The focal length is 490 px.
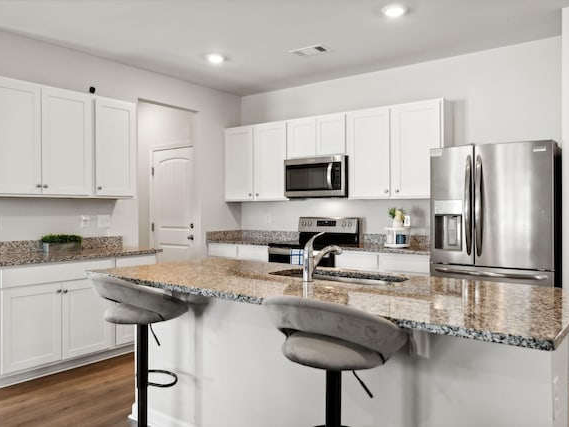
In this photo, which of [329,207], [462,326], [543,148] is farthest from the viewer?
[329,207]

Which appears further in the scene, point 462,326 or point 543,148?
point 543,148

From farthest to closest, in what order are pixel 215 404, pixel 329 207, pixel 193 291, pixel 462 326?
pixel 329 207, pixel 215 404, pixel 193 291, pixel 462 326

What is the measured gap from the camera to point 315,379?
6.86ft

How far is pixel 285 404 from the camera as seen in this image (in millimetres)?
2203

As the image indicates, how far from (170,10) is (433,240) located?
261cm

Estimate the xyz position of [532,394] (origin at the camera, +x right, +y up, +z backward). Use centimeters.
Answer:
(79, -58, -156)

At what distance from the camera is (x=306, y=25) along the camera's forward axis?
371 centimetres

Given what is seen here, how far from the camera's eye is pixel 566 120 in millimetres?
3534

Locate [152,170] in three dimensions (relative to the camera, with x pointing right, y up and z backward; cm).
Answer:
(-167, 54, -618)

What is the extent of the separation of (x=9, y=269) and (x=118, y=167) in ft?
4.26

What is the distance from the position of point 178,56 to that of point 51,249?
6.60ft

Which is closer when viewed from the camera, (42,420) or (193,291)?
(193,291)

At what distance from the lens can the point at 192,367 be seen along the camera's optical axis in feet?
8.51

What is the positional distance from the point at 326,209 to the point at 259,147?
102 cm

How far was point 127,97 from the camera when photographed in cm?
469

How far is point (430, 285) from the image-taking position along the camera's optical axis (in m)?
2.20

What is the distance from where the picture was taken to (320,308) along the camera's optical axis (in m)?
1.54

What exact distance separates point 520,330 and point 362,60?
12.0ft

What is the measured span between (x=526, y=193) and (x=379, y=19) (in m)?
1.64

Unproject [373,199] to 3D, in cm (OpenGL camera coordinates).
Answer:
(88, 14, -483)

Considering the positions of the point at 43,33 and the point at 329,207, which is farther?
the point at 329,207

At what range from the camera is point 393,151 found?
450 cm
